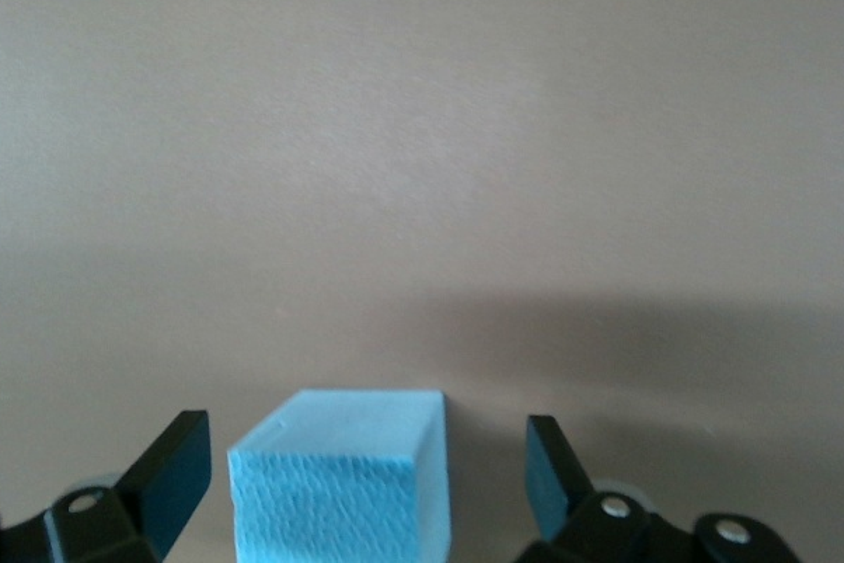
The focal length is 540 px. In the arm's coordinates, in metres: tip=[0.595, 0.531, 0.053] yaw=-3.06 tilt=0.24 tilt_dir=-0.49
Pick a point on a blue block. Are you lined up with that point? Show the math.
Blue block: pixel (341, 475)
Going straight down, the gripper lands at: (407, 379)
Error right in the picture ≈ -0.007 m
Error up in the picture ≈ -0.010 m
Picture right, in the arm's axes = (cos(yaw), sin(yaw)) = (cos(-3.06), sin(-3.06)) = (-0.997, -0.082)
Picture up, in the arm's axes = (-sin(yaw), cos(yaw)) = (0.082, -0.997)
Move = error right × picture right + error up × picture up = -0.007 × (-0.997, -0.082) + (-0.010) × (0.082, -0.997) = (0.006, 0.011) m
New position = tip + move = (0.595, 0.531) + (0.006, 0.011) = (0.601, 0.542) m
Distance to move = √(0.006² + 0.011²) = 0.013 m
Lined up (within 0.02 m)? 0.013 < 0.02, so yes
